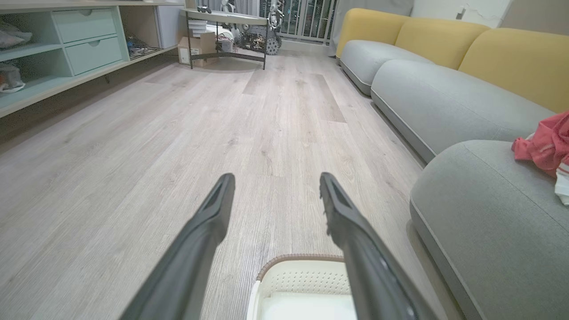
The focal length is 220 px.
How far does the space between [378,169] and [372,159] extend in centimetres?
8.0

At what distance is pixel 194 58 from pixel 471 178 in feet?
7.058

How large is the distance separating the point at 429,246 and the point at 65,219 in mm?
1049

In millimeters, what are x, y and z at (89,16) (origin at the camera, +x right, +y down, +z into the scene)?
(-975, -688, 1040)

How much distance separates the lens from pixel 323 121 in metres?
1.378

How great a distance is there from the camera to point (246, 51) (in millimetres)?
3013

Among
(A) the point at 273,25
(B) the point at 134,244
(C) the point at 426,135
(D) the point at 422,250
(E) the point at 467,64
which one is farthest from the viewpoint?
(A) the point at 273,25

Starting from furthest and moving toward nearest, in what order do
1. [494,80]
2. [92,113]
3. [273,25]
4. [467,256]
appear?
[273,25] → [494,80] → [92,113] → [467,256]

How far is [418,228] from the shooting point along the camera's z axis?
0.639 m

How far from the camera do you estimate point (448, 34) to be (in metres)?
1.706

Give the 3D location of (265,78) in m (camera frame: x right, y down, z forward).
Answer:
(-0.160, -0.701, 2.040)

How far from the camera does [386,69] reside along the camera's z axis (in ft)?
5.046

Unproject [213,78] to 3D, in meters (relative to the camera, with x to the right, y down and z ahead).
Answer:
(-0.585, -0.621, 1.828)

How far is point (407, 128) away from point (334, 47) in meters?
2.706

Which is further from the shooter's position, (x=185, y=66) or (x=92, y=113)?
(x=185, y=66)

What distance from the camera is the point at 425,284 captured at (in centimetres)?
57.3

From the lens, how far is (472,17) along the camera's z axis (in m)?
1.877

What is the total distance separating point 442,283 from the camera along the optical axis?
0.575 metres

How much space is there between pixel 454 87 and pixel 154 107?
1.580 meters

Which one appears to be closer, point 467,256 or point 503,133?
point 467,256

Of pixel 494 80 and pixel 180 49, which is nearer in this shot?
pixel 494 80

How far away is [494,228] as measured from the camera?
1.350 feet

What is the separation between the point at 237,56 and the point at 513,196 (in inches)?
93.36
